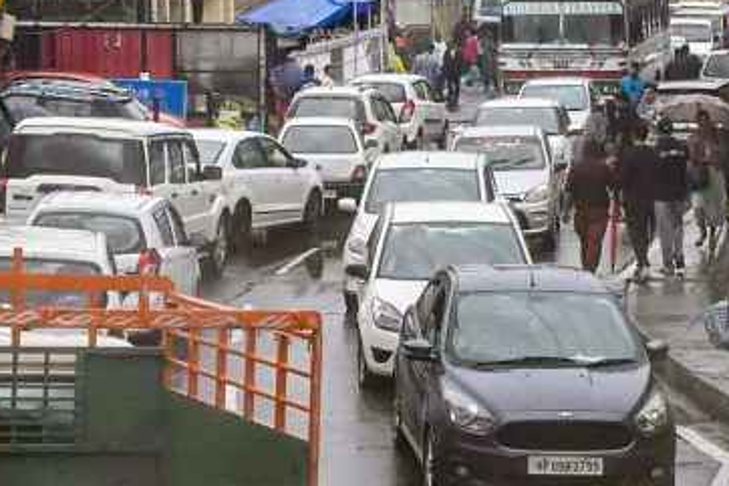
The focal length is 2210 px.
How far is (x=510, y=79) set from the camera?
4964 cm

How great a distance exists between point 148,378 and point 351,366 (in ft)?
35.9

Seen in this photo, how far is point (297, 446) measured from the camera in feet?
32.8

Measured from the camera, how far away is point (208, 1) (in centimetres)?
6620

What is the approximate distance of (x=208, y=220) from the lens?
2803cm

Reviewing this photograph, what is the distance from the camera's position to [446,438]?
14950 millimetres

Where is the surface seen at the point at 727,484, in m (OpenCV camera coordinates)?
(1.76, 1.17, 10.70)

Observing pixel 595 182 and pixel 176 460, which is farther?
pixel 595 182

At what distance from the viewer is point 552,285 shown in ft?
54.1

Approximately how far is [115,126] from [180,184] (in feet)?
3.53

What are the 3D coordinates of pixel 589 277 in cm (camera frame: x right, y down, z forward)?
(172, 26, 1694)

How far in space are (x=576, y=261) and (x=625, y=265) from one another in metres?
1.45

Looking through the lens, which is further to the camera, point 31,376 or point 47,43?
point 47,43

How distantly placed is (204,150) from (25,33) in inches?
557

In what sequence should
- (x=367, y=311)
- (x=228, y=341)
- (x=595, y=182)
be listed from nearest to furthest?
1. (x=228, y=341)
2. (x=367, y=311)
3. (x=595, y=182)

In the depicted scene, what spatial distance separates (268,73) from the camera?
46352 mm

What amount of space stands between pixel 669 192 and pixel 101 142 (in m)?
6.80

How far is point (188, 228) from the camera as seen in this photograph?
27169mm

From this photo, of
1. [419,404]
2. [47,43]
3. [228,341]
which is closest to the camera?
[228,341]

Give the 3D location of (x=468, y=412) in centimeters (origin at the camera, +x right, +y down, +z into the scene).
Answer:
(70, 114, 1497)

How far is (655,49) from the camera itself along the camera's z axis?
5503 centimetres

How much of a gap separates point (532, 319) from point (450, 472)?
173cm

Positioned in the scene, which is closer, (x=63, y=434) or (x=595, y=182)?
(x=63, y=434)
